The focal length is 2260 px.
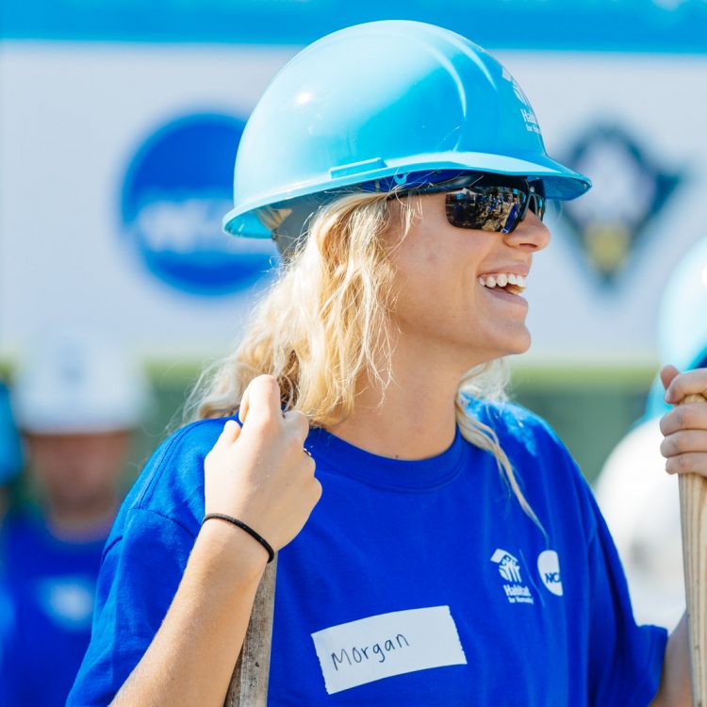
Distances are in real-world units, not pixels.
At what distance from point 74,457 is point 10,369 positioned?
0.57m

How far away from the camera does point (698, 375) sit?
145 inches

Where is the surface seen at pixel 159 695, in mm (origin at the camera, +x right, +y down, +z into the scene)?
(-240, 422, 2793)

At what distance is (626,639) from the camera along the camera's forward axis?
3.98 m

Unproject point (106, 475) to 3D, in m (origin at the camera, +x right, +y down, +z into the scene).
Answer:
(-0.94, 0.46, 8.57)

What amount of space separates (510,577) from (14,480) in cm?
536

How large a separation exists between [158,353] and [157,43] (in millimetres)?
1127

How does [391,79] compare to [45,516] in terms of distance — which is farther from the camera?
[45,516]

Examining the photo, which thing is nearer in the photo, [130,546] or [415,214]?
[130,546]

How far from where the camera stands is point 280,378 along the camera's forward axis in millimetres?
3906

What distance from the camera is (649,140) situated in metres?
8.71

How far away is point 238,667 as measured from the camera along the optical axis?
2.95 metres

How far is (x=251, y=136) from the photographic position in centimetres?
396

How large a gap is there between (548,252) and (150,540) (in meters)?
5.68

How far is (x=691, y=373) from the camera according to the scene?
12.1ft

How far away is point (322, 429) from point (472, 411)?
2.03 feet

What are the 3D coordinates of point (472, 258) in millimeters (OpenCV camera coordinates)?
(196, -156, 3709)

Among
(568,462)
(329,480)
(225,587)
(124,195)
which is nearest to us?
(225,587)

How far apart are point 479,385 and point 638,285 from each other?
4.12 m

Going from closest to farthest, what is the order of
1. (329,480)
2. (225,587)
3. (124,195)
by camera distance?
1. (225,587)
2. (329,480)
3. (124,195)

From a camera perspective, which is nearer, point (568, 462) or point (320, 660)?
point (320, 660)

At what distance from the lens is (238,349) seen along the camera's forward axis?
404 cm

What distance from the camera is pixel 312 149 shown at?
12.2 feet
